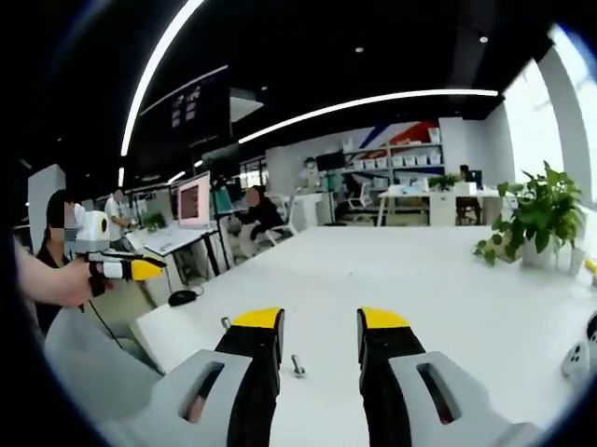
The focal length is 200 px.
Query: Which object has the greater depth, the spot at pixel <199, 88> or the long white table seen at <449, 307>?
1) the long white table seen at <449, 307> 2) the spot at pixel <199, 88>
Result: 2)
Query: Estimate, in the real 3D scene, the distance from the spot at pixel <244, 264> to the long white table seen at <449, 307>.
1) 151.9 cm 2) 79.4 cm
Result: 2)
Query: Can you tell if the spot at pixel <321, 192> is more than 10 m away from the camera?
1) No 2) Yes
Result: 1)
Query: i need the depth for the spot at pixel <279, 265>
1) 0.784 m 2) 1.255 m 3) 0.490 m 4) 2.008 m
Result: 1)
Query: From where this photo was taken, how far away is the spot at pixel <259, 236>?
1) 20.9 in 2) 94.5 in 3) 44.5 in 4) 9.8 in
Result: 2)
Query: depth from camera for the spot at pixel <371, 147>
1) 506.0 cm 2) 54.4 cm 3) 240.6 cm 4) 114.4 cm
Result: 1)
